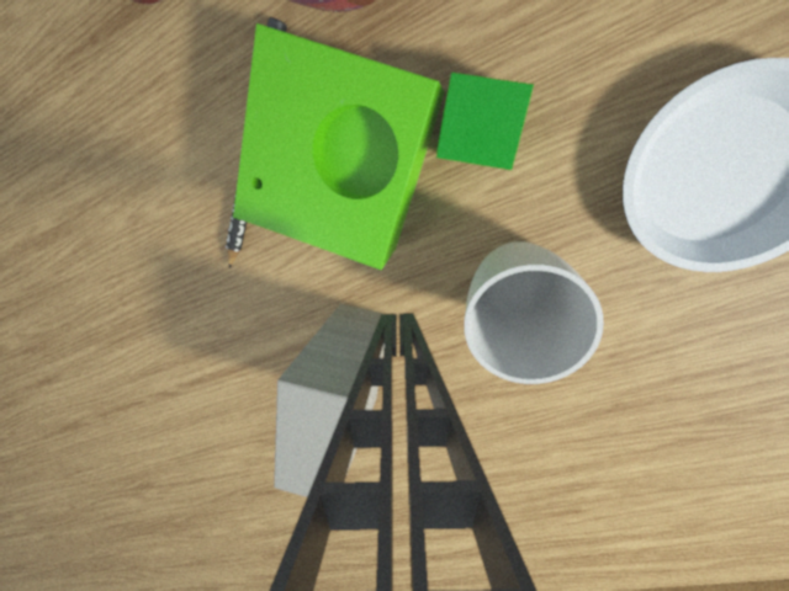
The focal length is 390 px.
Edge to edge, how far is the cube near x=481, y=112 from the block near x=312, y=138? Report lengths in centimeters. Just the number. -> 0.4
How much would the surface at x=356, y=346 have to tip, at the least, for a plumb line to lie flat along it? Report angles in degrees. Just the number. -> 0
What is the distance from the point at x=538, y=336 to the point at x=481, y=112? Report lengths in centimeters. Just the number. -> 12.0
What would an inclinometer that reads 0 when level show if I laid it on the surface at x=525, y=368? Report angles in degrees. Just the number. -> 89
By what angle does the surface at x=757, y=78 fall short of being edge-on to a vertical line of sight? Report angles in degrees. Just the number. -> 27
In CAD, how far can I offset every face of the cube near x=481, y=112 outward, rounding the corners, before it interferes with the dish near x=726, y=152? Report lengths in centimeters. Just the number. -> 5.4
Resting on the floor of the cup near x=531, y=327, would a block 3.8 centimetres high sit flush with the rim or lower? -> Yes
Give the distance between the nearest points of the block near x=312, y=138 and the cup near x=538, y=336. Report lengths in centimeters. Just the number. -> 4.7
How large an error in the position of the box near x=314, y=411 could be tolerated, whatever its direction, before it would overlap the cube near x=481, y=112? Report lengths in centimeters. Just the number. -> 10.6
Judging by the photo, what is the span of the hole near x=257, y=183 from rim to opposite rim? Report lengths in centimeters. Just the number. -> 0.6
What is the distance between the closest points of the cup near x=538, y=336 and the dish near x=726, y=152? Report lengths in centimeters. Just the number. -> 3.5
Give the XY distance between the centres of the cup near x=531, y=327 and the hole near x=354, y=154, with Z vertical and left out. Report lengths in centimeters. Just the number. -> 11.3
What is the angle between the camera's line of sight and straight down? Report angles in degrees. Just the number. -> 25
